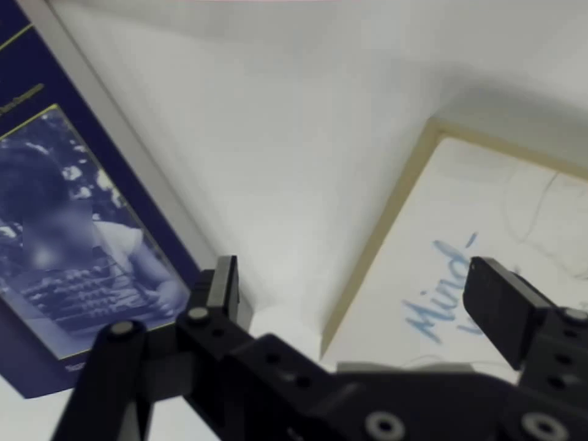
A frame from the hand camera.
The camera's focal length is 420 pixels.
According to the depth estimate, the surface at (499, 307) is 14.1 centimeters from the camera.
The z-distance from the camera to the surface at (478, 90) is 19.0 centimeters.
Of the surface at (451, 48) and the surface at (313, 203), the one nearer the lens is the surface at (451, 48).
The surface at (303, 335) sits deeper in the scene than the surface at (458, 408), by 18.9 centimeters.
